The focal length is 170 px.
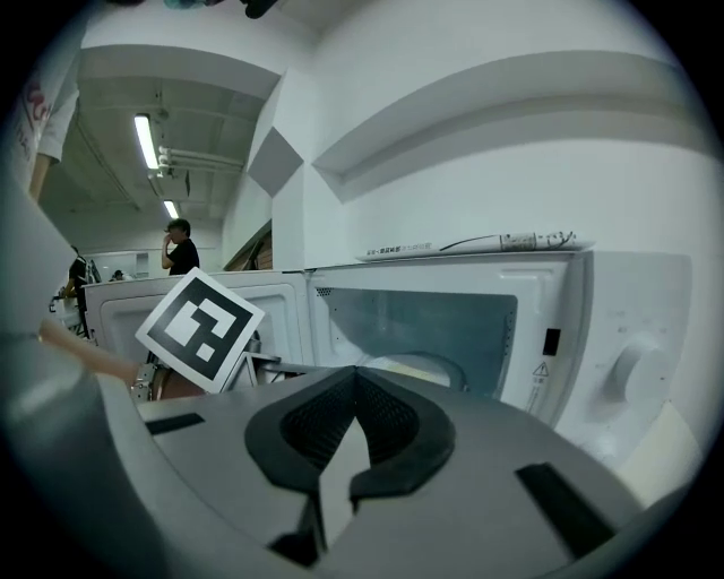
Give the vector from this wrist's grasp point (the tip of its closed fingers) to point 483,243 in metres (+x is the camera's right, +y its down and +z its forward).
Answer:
(0.112, -0.090, 0.021)

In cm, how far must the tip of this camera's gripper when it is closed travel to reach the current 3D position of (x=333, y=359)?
25.4

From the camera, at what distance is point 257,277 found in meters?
0.23

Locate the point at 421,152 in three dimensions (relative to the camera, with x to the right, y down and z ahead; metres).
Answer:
(0.196, -0.447, 0.465)

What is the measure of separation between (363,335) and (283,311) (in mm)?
226

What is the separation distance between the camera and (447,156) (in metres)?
0.41

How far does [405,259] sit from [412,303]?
11.70 inches

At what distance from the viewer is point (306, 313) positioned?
0.29 metres

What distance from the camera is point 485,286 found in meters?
0.12

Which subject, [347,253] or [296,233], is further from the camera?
[347,253]

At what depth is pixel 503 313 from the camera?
0.949ft

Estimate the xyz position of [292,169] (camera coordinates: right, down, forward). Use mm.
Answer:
(-320, -538, 660)

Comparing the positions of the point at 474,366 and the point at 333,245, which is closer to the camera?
the point at 474,366

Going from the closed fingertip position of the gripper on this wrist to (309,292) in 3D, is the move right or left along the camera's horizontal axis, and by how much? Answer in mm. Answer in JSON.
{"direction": "left", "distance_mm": 88}

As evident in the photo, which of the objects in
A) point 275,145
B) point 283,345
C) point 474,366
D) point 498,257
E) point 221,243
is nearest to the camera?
point 498,257

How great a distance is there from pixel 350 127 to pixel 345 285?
581 millimetres

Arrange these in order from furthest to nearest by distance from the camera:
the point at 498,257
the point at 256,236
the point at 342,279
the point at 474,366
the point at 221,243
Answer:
the point at 221,243
the point at 256,236
the point at 474,366
the point at 342,279
the point at 498,257

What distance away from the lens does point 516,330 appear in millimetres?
108

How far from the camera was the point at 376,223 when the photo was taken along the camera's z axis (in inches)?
24.54

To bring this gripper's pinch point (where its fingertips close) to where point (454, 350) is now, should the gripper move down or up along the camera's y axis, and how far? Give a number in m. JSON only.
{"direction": "down", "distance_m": 0.100}

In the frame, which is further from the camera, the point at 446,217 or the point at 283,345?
the point at 446,217

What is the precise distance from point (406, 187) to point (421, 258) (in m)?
0.48

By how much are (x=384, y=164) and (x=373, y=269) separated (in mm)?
584

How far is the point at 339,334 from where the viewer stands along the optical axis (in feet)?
1.22

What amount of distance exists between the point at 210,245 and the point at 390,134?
19.794 feet

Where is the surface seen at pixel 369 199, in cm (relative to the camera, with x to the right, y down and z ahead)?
(2.7, -34.5, 63.3)

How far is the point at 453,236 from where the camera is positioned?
17.41 inches
